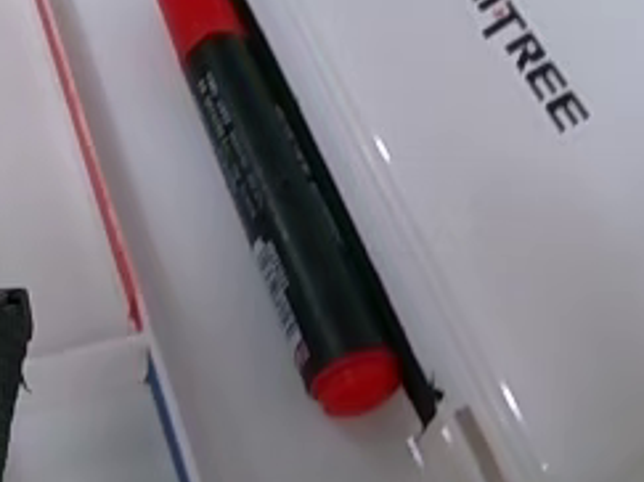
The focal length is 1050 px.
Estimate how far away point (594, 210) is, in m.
0.174
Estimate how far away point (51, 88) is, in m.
0.241
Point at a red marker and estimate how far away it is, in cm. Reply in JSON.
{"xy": [351, 369], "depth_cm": 18.2}
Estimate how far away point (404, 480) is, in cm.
18.9
